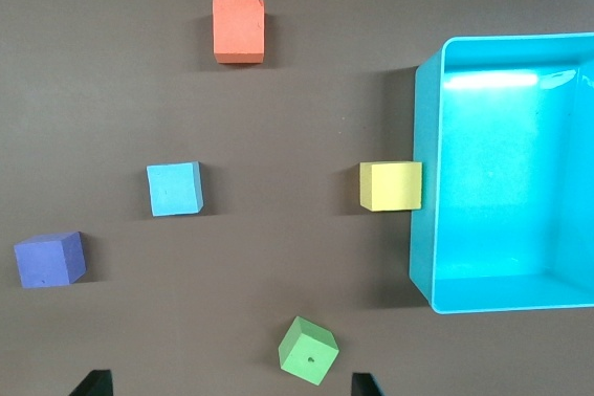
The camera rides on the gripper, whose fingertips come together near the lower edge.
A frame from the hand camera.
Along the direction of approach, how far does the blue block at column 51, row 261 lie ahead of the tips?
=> Estimated 36.0 centimetres.
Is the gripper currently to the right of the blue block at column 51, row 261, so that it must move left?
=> yes
